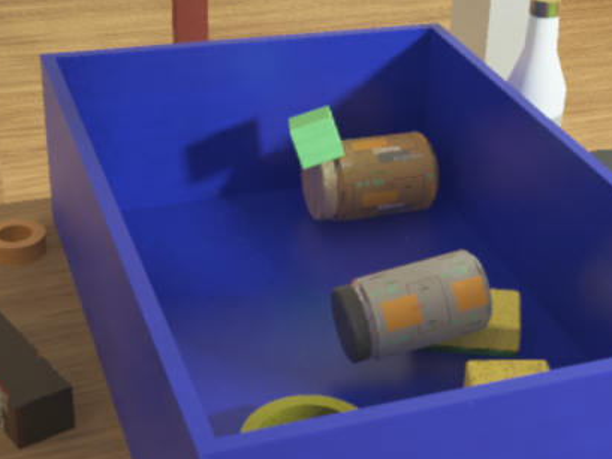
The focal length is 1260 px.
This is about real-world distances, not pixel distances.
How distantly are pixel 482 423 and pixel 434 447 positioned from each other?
32mm

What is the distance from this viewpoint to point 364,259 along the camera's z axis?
3.937 ft

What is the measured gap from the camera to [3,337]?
101.5 cm

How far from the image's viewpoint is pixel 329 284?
1.159 meters

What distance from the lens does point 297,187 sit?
1325mm

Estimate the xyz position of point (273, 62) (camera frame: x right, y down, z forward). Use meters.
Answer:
(-0.032, -0.165, 1.247)

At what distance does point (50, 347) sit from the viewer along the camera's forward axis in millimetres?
1072

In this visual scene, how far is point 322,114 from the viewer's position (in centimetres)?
119.4

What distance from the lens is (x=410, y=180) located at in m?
1.235

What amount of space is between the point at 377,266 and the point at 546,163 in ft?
0.655

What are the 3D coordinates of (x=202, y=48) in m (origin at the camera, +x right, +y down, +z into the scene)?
(-0.098, -0.174, 1.217)

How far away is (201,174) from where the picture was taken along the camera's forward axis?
128.2cm
